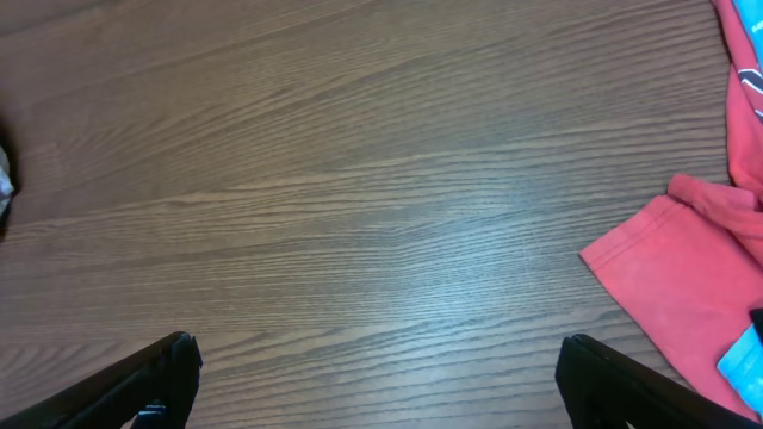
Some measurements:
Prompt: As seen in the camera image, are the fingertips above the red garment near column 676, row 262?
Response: No.

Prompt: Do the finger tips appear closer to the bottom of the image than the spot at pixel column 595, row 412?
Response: No.

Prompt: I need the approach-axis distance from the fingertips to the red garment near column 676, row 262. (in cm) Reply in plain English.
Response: The approach depth from the fingertips to the red garment near column 676, row 262 is about 18.5 cm.

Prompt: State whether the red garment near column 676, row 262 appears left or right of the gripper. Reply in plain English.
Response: Relative to the end effector, the red garment near column 676, row 262 falls on the right.

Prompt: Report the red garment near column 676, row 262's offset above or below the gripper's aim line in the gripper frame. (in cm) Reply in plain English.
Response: For the arm to point straight at the red garment near column 676, row 262, its up/down shift in the gripper frame is 8.8 cm down.

